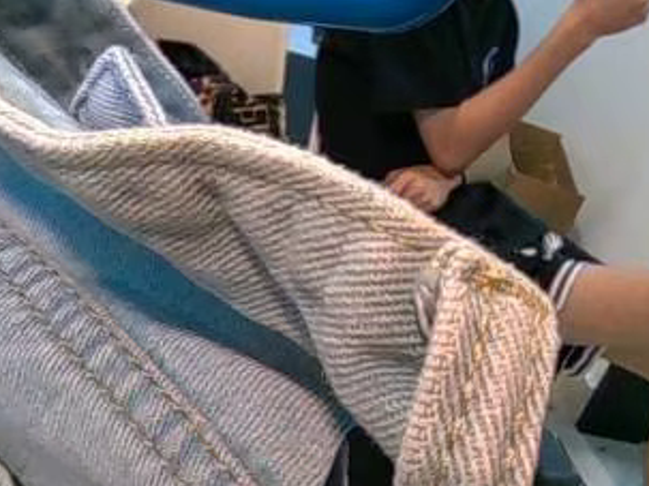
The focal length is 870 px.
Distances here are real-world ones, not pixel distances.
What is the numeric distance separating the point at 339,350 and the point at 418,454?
14mm

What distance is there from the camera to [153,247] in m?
0.098

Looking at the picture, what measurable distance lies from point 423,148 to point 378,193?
1091 millimetres

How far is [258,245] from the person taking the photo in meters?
0.086

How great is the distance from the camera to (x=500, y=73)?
1275 millimetres

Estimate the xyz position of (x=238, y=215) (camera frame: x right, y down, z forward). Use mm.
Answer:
(-8, -3, 85)

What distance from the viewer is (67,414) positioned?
0.117 metres

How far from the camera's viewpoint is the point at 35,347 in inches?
4.84

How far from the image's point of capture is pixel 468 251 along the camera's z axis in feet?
0.242

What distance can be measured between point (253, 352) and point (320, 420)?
0.044 feet

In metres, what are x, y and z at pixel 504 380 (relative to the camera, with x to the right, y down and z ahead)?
(0.015, 0.011, 0.071)

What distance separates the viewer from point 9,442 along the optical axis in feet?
0.406

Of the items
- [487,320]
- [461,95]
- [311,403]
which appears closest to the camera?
[487,320]

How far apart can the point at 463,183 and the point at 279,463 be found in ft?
3.675

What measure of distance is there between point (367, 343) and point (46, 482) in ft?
0.206

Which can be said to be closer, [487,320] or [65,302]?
[487,320]

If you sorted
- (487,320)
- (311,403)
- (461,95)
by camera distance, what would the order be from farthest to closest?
(461,95)
(311,403)
(487,320)

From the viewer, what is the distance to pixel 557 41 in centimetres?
108.0

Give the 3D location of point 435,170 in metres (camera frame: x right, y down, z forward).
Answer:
(0.148, -0.096, 1.155)

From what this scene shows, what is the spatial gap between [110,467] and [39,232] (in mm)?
41

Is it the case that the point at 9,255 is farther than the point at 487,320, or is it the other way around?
the point at 9,255

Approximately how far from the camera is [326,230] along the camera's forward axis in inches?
3.13

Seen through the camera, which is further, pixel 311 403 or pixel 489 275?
pixel 311 403
